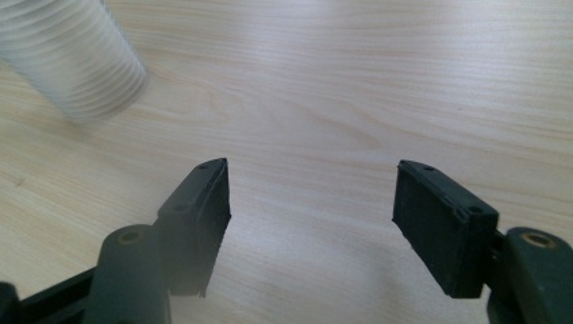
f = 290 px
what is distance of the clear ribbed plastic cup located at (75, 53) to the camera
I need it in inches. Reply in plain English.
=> The camera is 7.0 in from the clear ribbed plastic cup located at (75, 53).
